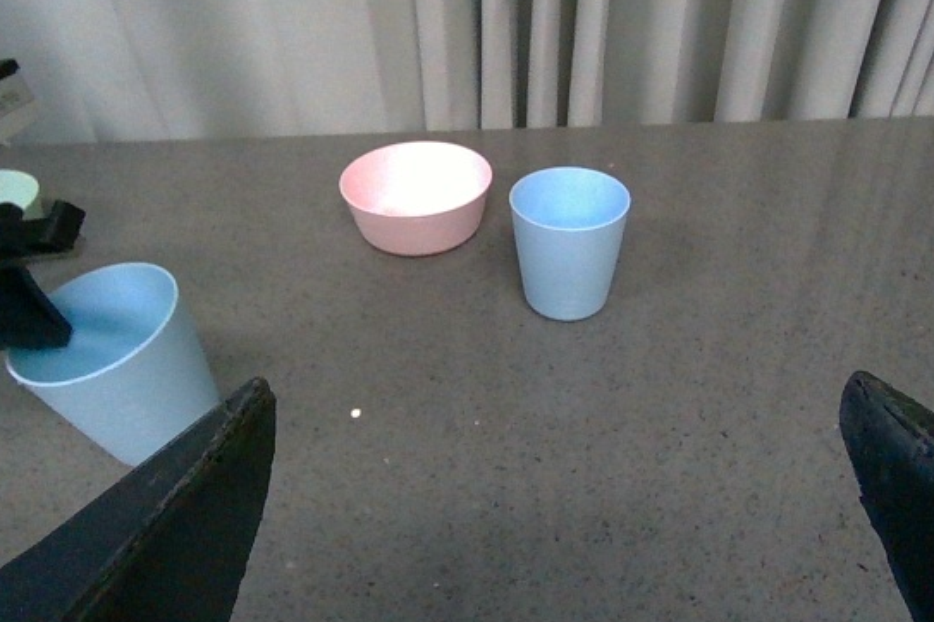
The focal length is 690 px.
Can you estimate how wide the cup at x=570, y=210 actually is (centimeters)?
6.5 cm.
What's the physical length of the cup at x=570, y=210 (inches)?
4.0 in.
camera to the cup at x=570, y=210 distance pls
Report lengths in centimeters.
46.9 cm.
